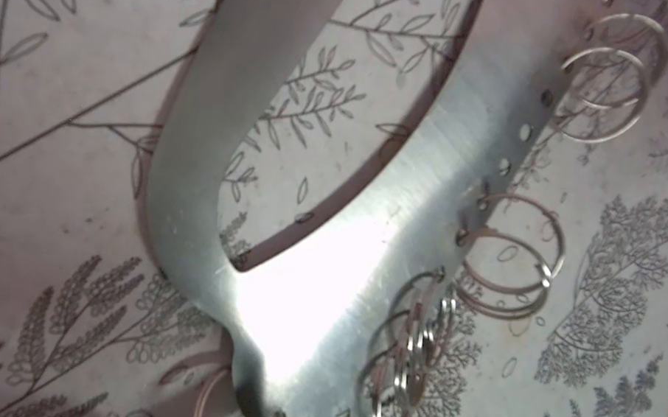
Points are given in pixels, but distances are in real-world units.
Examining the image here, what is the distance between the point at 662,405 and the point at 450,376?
0.13 m

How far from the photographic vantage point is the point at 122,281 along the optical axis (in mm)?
86

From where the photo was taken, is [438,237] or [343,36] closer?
[343,36]

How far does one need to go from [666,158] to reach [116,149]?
17.9 cm

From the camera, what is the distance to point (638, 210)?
0.611ft

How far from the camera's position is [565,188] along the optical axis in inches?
6.32

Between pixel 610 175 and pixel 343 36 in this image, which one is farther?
pixel 610 175

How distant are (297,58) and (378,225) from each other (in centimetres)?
4.2

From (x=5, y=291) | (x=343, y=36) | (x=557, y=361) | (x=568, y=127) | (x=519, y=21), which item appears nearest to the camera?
(x=5, y=291)

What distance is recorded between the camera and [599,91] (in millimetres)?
159

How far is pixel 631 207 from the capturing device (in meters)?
0.18

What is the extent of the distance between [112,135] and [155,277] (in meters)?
0.03

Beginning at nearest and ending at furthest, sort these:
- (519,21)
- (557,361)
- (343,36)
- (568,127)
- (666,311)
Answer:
(343,36)
(519,21)
(568,127)
(557,361)
(666,311)

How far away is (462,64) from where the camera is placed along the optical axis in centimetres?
12.3

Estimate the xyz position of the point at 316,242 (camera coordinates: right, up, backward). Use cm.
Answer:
(-0.5, -0.7, -11.0)

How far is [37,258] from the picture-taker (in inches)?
3.00

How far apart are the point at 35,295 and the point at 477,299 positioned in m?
0.11

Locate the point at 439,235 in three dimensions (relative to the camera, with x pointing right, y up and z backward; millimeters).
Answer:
(24, -6, -133)

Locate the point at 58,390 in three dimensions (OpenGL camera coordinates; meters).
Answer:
(-0.051, -0.031, -0.084)

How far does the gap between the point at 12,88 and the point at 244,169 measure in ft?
0.14

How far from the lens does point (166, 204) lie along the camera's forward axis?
0.09m

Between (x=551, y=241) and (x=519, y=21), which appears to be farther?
(x=551, y=241)

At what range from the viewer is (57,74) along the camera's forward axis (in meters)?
0.07
